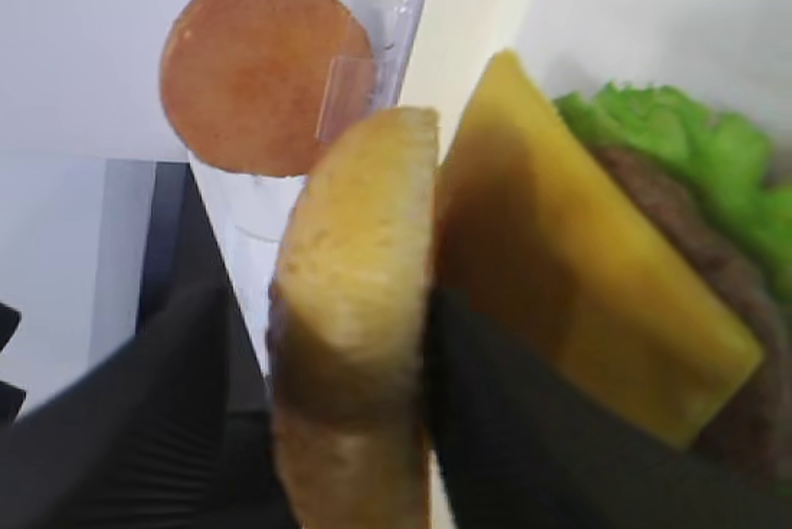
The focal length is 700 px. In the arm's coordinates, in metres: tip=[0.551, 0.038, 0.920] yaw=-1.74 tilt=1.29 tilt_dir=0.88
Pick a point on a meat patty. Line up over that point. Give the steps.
Meat patty: pixel (707, 252)
Spot straight below the gripper: (332, 318)
Offset right in the picture ≈ 0.026 m
Offset up in the picture ≈ 0.012 m
Picture right, in the arm's axes = (cos(yaw), sin(yaw)) = (cos(-1.74), sin(-1.74)) = (-0.168, -0.986)
Picture up, in the arm's axes = (-sin(yaw), cos(yaw)) = (0.986, -0.168)
Move = offset right × picture right + offset up × picture up = 0.026 × (-0.168, -0.986) + 0.012 × (0.986, -0.168) = (0.007, -0.028) m
New position = tip + move = (0.551, 0.038) + (0.007, -0.028) = (0.558, 0.010) m
Length of the move = √(0.007² + (-0.028)²) = 0.029 m
Lined up before moving (within 0.02 m)? 0.029 ≥ 0.02, so no
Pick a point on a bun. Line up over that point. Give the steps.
Bun: pixel (352, 398)
Spot straight below the gripper: (332, 318)
Offset right in the picture ≈ 0.012 m
Offset up in the picture ≈ -0.011 m
Picture right, in the arm's axes = (cos(yaw), sin(yaw)) = (cos(-1.74), sin(-1.74)) = (-0.168, -0.986)
Picture up, in the arm's axes = (-sin(yaw), cos(yaw)) = (0.986, -0.168)
Move = offset right × picture right + offset up × picture up = 0.012 × (-0.168, -0.986) + (-0.011) × (0.986, -0.168) = (-0.013, -0.010) m
New position = tip + move = (0.551, 0.038) + (-0.013, -0.010) = (0.538, 0.028) m
Length of the move = √((-0.013)² + (-0.010)²) = 0.016 m
Lined up before moving (within 0.02 m)? 0.016 < 0.02, so yes
